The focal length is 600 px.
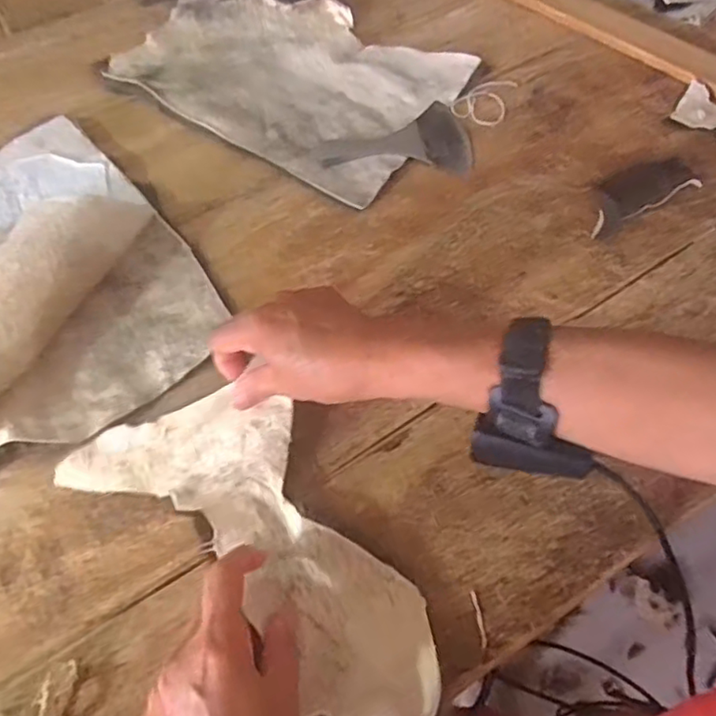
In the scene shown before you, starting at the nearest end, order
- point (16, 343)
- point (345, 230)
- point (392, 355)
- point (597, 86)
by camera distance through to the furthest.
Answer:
1. point (392, 355)
2. point (16, 343)
3. point (345, 230)
4. point (597, 86)

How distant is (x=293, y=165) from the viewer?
54.1 centimetres

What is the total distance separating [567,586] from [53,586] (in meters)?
0.316

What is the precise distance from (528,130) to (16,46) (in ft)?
1.868

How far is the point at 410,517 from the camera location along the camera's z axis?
15.88 inches

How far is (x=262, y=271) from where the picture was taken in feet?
1.630

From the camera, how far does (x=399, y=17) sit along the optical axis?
0.649 m

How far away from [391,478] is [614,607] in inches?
43.18

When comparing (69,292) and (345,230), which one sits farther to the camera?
(345,230)

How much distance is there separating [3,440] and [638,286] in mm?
475

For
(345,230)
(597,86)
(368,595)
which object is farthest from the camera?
(597,86)

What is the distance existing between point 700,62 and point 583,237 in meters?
0.268

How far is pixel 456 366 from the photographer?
321mm

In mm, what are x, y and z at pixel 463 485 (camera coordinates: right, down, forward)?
(73, 83, 411)

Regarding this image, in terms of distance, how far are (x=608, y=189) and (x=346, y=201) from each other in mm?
230

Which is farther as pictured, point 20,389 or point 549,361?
point 20,389

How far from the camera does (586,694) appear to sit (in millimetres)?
1203

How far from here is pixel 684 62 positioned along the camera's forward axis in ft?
1.867

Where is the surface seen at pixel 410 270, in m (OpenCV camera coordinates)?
(0.045, -0.074, 0.487)

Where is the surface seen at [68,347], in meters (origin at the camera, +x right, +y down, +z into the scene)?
(-0.212, -0.011, 0.467)

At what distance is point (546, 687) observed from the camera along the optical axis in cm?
124.0

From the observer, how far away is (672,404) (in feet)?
0.875

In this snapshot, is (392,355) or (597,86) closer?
(392,355)
